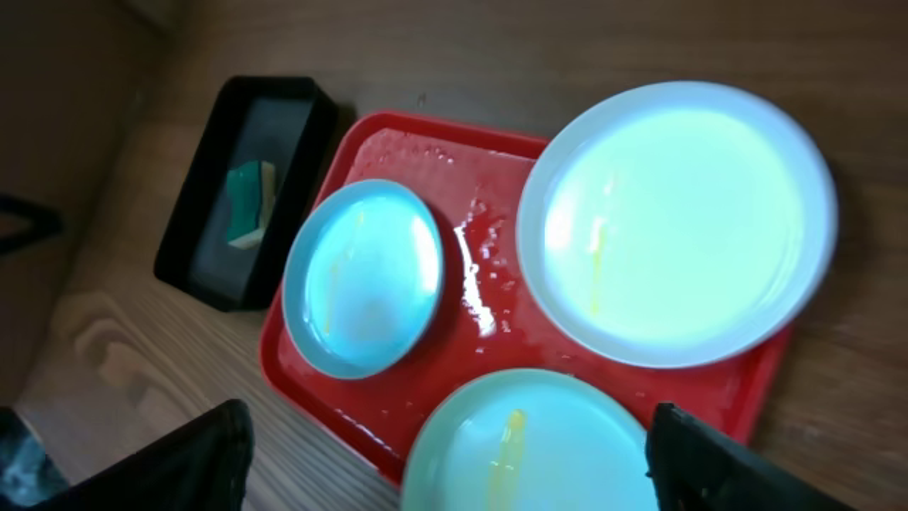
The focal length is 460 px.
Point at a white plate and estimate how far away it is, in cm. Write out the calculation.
Location: (676, 215)
Edge pixels: (677, 83), (677, 366)
Span in pixels = 366 - 83 = 283 px
Real span ≈ 18.1 cm
Depth = focal length × real span / span in pixels = 460 × 18.1 / 283 = 29.4 cm
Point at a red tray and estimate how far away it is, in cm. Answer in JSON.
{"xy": [461, 163], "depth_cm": 42.0}
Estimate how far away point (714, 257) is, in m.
0.296
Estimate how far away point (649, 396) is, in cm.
30.1
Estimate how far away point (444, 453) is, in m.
0.347
